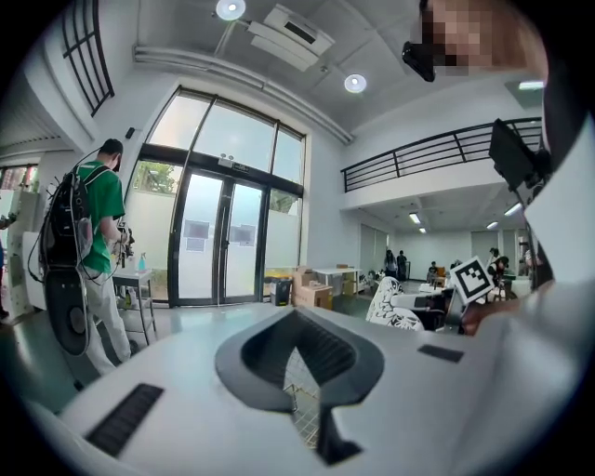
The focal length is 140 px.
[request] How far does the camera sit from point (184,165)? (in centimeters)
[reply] It's about 186.4 cm away.
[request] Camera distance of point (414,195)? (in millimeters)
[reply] Approximately 2303 mm.
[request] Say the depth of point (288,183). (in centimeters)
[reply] 312.5 cm, roughly.
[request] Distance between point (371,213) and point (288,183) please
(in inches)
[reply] Roughly 131.3 in in a straight line.
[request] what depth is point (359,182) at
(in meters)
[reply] About 3.504 m from the camera.
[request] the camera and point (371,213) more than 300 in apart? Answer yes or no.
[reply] no
